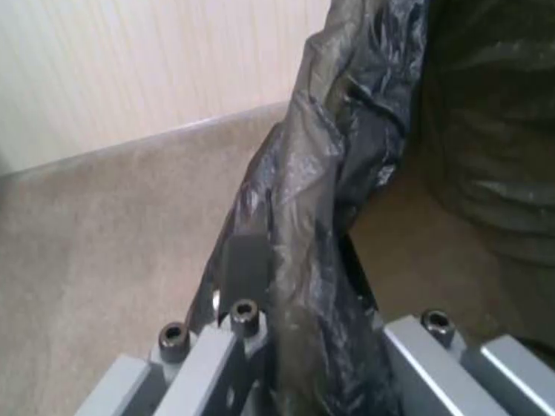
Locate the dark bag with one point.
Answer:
(332,187)

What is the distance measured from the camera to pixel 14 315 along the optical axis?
0.63 meters

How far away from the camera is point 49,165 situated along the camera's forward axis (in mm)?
858

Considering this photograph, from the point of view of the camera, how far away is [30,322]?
618mm

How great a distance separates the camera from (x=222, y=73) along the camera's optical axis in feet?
2.69

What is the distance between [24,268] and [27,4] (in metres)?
0.38

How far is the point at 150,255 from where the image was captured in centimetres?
68.1

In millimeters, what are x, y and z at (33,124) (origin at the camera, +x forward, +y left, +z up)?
(793, 558, 143)

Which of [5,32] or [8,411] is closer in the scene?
[8,411]

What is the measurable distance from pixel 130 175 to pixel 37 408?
0.41 m

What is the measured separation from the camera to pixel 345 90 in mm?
135

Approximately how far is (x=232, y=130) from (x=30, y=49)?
1.438 ft

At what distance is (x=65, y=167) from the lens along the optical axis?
2.789 feet

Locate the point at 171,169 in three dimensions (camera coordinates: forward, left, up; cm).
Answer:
(81.3, 24.1, 6.5)

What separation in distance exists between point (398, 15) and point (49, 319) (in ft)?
2.26

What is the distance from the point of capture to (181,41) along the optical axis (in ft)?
2.50

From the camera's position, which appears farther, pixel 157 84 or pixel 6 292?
pixel 157 84
